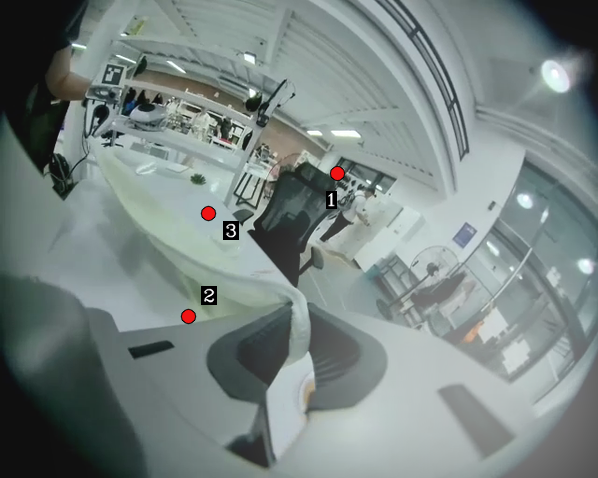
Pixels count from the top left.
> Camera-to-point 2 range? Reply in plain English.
Somewhere near 0.223 m.
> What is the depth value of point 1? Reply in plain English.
It's about 5.000 m away.
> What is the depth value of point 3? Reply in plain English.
Estimated at 0.494 m.
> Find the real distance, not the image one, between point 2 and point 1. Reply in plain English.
~5.631 m
